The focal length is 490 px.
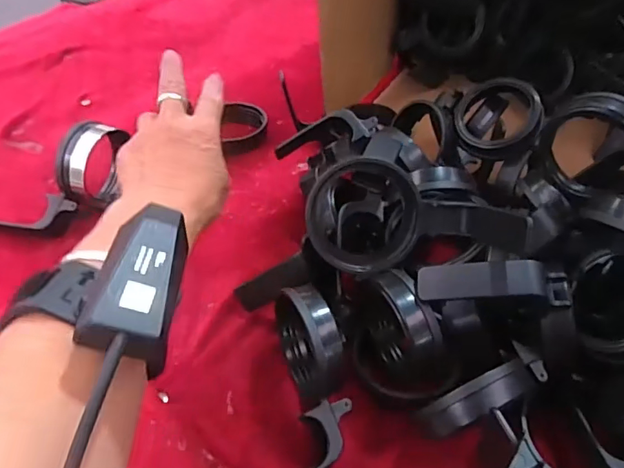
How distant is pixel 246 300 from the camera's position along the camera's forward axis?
37.1 centimetres

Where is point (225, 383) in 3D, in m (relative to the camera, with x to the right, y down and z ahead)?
(-0.055, 0.098, 0.328)

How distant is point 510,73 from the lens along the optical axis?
55.7 centimetres

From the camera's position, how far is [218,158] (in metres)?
0.359

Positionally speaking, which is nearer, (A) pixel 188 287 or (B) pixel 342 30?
(A) pixel 188 287

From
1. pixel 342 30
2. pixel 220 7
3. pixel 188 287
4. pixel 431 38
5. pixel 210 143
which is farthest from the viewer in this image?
pixel 220 7

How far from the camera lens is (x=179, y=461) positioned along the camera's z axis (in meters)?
0.297

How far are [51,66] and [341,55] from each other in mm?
386

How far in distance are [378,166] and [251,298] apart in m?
0.142

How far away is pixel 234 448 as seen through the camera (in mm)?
299

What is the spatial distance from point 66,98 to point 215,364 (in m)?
0.416

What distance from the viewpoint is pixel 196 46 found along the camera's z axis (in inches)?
27.60

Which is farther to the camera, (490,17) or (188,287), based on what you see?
(490,17)

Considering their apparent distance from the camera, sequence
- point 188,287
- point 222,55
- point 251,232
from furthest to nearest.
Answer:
point 222,55
point 251,232
point 188,287

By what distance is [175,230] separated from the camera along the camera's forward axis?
23.7cm

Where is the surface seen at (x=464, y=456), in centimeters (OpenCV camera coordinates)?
(9.1, 13.3, 28.3)

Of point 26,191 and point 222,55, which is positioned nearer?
point 26,191

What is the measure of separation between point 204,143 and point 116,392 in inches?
7.38

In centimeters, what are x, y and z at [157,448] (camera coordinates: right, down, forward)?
(-9.2, 13.0, 30.7)

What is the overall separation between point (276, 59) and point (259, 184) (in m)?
0.265

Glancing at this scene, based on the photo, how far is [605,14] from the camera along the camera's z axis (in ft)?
1.535

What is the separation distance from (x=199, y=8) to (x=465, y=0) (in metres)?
0.441

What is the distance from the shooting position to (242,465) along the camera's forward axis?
0.957 feet
